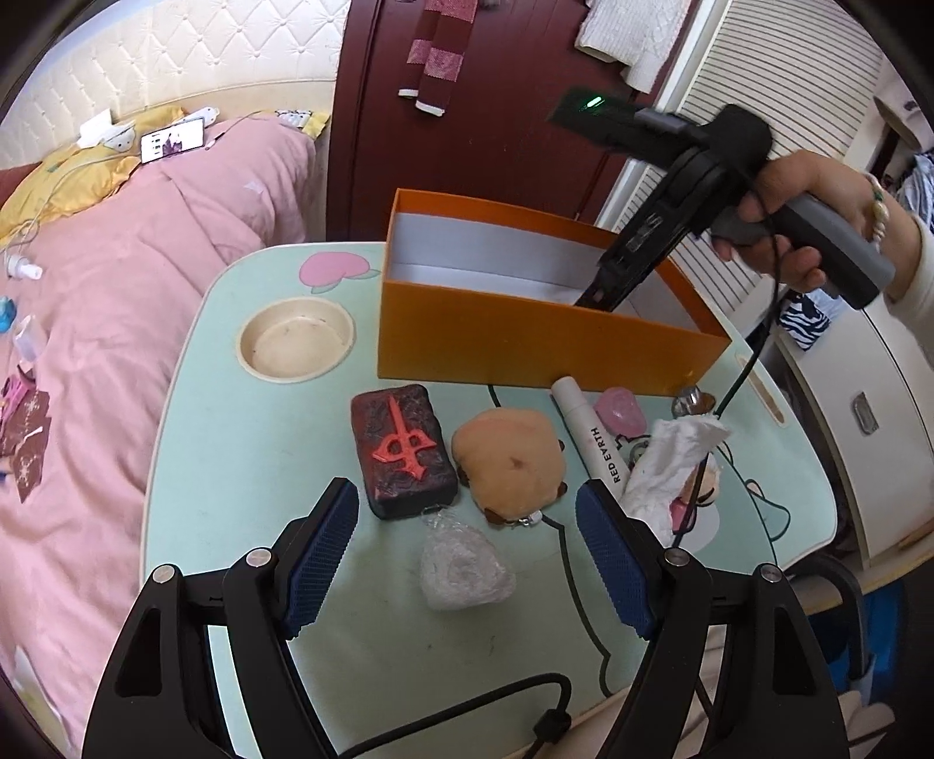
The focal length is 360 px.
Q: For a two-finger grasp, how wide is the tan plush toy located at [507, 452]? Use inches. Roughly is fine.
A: about 2 inches
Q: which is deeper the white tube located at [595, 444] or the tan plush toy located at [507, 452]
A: the white tube
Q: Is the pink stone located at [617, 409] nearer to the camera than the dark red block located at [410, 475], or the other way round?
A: the dark red block
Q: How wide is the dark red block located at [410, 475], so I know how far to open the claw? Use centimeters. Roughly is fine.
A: about 4 centimeters
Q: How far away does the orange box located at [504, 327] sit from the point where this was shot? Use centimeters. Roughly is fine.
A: about 18 centimeters
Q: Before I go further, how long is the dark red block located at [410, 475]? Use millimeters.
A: about 58 millimeters
